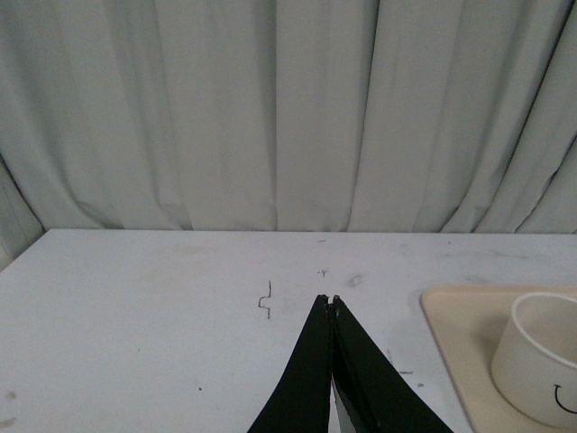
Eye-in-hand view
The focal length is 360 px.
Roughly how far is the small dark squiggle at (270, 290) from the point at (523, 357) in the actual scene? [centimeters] 29
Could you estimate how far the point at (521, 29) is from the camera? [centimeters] 42
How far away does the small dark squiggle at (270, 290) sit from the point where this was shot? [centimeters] 48
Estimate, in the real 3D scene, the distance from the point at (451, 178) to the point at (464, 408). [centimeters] 32
